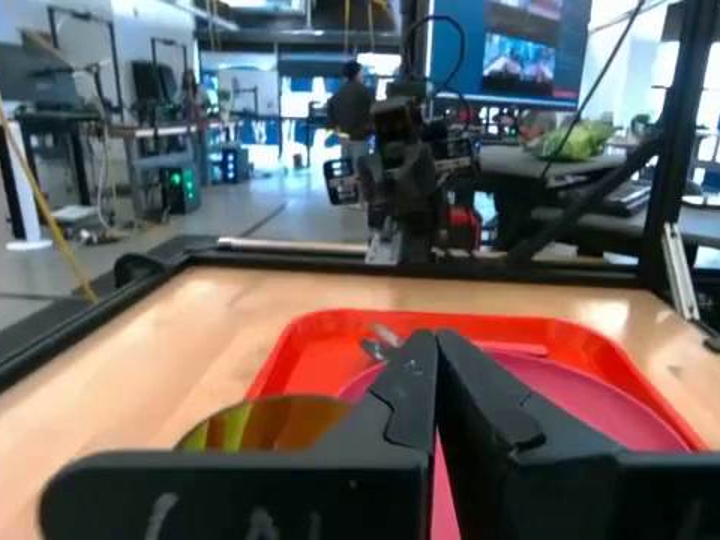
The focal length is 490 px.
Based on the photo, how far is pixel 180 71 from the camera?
5510 mm

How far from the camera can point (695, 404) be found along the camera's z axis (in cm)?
42.4

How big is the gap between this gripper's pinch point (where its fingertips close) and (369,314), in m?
0.472

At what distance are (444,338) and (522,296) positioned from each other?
624 mm

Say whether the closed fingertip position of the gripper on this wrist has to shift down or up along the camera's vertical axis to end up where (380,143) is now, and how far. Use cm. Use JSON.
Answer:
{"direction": "up", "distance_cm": 17.6}

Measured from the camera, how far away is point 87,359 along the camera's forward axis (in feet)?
1.650

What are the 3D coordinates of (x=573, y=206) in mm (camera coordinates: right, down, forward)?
(319, -95, 703)

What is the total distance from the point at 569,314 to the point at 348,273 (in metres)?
0.331

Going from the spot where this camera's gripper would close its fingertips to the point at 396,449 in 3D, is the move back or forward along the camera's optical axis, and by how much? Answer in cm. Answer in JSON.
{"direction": "back", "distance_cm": 5.0}

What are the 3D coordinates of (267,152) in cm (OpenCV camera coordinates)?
(-110.0, -142.0, 596.1)

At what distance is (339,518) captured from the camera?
0.036 meters

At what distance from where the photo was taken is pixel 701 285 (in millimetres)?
721

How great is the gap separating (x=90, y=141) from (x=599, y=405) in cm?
525.7

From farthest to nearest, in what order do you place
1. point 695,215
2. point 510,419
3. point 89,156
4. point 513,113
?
point 89,156 → point 513,113 → point 695,215 → point 510,419

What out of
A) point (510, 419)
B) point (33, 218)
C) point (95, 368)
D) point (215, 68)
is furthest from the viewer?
point (215, 68)

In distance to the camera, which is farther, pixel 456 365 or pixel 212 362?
pixel 212 362

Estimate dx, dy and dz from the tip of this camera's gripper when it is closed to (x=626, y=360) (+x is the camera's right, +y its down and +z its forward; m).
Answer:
(0.224, 0.062, 0.314)

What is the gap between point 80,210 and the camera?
4501mm

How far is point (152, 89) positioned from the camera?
519.0cm

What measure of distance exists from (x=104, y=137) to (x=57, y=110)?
1.287 ft

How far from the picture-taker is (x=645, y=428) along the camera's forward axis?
333 mm

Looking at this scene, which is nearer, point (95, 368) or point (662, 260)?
point (95, 368)

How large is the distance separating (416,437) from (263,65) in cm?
604.7

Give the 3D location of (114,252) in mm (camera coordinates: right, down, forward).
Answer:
(-1858, -130, 3809)

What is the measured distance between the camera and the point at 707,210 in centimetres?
92.6

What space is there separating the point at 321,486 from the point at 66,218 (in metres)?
4.916

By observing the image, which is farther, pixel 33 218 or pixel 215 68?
pixel 215 68
